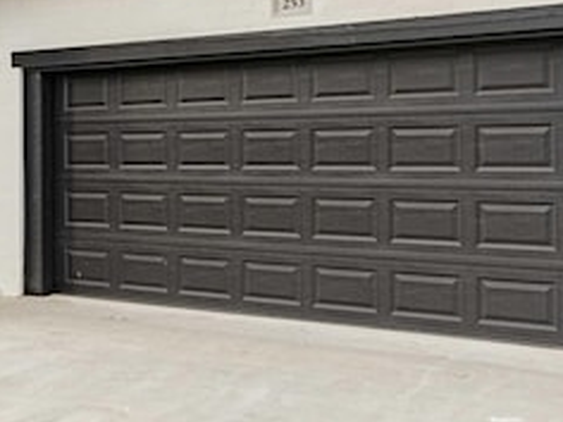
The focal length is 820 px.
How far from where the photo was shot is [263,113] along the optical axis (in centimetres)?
659

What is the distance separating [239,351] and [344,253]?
120 cm

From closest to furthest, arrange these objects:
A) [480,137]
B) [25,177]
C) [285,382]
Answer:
1. [285,382]
2. [480,137]
3. [25,177]

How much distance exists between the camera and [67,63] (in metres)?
7.01

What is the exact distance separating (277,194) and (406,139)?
109 centimetres

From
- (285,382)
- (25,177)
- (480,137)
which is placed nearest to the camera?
(285,382)

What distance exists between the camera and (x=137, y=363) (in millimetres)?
5335

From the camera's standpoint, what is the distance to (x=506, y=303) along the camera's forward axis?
5.98 m

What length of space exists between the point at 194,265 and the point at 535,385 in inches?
112

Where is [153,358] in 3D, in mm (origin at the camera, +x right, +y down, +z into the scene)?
(-845, 959, 5456)

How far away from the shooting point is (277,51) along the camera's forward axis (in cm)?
638

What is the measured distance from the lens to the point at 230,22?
6490 millimetres

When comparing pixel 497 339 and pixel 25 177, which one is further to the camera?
pixel 25 177

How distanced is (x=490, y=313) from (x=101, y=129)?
11.5 ft

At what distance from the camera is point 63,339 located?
231 inches

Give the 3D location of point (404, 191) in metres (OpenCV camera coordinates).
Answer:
(0.86, -0.15, 6.19)

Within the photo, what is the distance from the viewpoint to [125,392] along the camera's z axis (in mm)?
4742

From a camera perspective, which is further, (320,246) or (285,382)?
(320,246)

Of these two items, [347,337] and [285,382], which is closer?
[285,382]

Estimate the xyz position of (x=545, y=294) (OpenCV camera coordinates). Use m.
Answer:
(1.69, 0.52, 5.88)

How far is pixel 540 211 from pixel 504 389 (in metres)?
1.37

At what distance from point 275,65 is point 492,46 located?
1.62 meters

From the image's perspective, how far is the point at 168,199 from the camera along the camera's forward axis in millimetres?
6972
